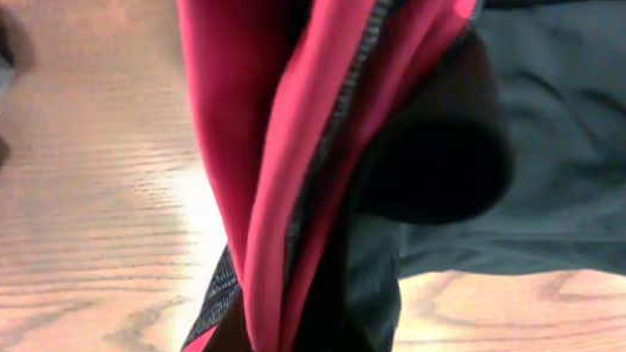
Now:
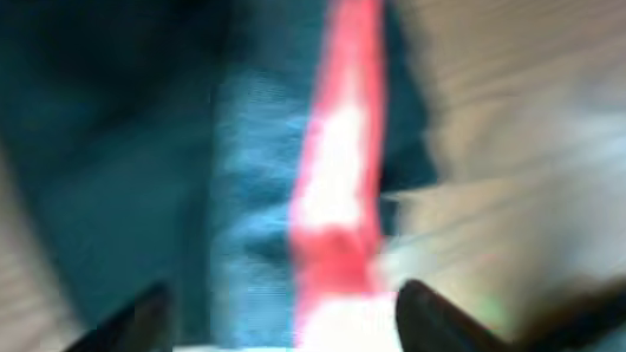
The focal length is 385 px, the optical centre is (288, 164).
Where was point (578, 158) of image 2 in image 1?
out of view
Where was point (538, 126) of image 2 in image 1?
out of view
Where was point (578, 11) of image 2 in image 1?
out of view
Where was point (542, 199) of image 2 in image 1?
out of view
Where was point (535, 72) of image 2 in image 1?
out of view
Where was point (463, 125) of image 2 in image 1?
out of view
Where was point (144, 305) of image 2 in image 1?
on the gripper
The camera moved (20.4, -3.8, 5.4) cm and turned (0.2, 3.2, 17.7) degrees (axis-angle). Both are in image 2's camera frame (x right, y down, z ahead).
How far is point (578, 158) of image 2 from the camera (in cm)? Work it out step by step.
Match in image 1: out of view, so can't triangulate
Depth by eye: about 27.2 cm
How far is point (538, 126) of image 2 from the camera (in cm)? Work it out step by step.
Match in image 1: out of view, so can't triangulate
Depth by eye: about 25.5 cm
